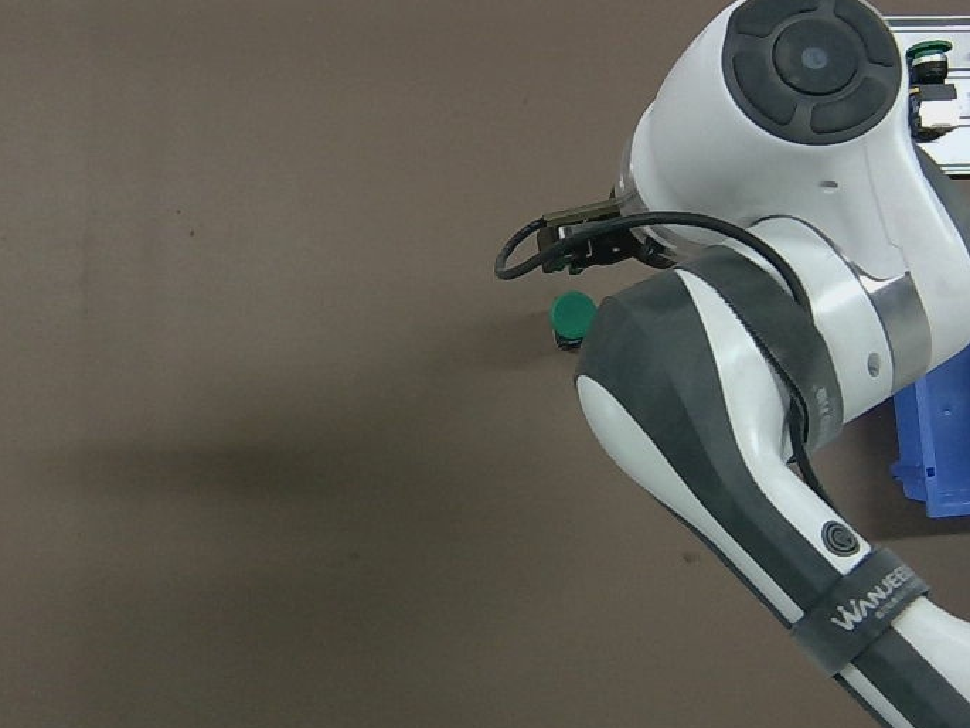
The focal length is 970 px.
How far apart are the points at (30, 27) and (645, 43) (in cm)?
55.6
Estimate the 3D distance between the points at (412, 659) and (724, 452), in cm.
53.6
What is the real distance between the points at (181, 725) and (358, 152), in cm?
51.7
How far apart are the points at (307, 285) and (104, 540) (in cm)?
28.0
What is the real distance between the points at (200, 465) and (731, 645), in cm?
48.2
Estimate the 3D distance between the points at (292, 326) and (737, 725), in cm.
51.2
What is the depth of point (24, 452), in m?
0.84
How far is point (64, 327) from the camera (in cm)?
84.5
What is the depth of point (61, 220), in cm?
85.4
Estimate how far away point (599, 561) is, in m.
0.84
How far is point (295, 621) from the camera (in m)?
0.83
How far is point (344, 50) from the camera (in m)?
0.88
